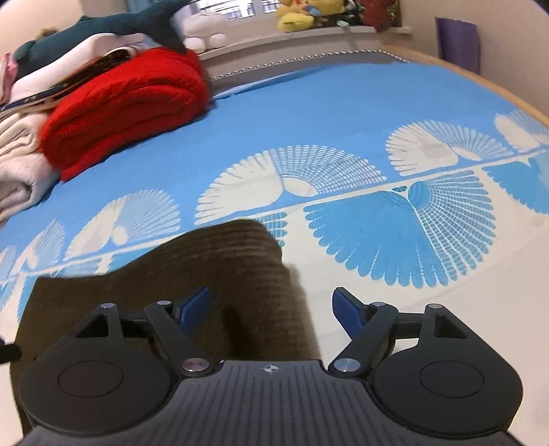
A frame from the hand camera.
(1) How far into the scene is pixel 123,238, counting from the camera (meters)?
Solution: 0.368 m
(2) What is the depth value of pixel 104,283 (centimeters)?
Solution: 20.3 cm
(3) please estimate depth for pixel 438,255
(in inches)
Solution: 9.0 in
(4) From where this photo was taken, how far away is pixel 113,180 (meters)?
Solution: 0.542 m
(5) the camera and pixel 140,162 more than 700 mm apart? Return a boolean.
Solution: false
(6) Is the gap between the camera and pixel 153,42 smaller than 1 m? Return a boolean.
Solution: true
